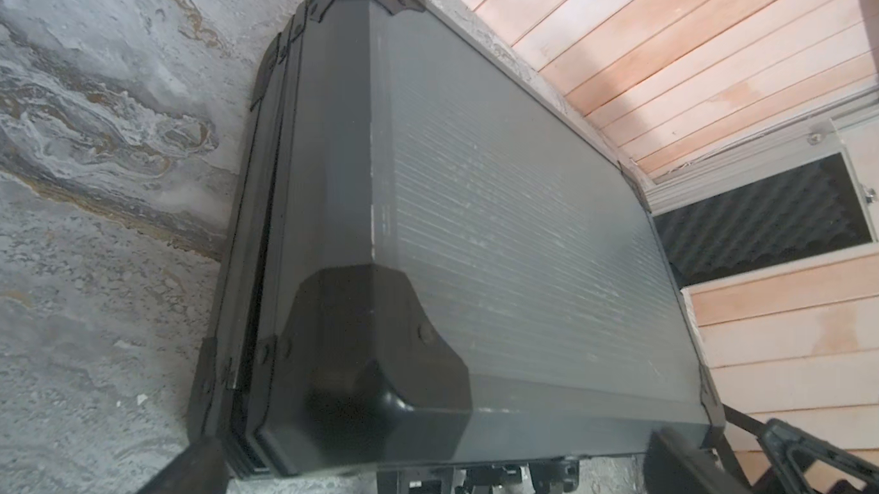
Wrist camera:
Prompt: how far is the case at pixel (497, 247) off the gripper centerline, left or right?
Response: right by 27 millimetres

Prompt: I need the approach-axis distance from the fingertips to the case at pixel (497, 247).
Response: 100 millimetres

